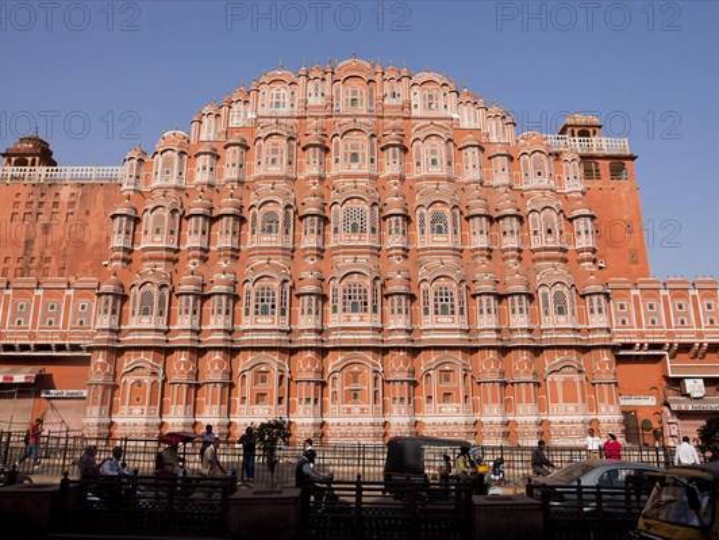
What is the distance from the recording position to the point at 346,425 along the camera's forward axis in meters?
29.2

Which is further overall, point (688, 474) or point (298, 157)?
point (298, 157)

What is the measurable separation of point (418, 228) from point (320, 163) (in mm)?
6768

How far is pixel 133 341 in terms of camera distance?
30.3m

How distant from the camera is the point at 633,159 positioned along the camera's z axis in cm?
4179

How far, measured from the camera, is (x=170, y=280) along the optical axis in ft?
104

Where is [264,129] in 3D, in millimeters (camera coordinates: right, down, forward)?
(-5467, -8070, 34394)

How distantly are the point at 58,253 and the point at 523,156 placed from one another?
1296 inches

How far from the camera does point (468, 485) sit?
10.0 metres

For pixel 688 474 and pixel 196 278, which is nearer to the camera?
pixel 688 474

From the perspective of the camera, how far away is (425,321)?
30.7 m

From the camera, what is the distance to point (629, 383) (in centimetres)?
3266

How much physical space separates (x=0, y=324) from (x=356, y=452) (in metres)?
22.2

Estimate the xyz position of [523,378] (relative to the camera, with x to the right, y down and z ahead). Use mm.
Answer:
(8203, 5398, 29956)

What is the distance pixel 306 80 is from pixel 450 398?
67.4 feet

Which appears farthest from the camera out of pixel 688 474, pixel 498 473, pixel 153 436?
pixel 153 436

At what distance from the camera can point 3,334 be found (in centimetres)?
3283

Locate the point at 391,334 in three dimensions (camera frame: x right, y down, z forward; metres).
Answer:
(1.62, 3.29, 30.46)

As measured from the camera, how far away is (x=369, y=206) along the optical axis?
32657 millimetres

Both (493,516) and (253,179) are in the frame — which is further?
(253,179)

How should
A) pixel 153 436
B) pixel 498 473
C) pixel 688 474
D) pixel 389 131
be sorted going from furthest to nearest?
pixel 389 131
pixel 153 436
pixel 498 473
pixel 688 474

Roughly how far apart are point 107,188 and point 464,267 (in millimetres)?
28596

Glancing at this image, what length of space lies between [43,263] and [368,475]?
106 feet
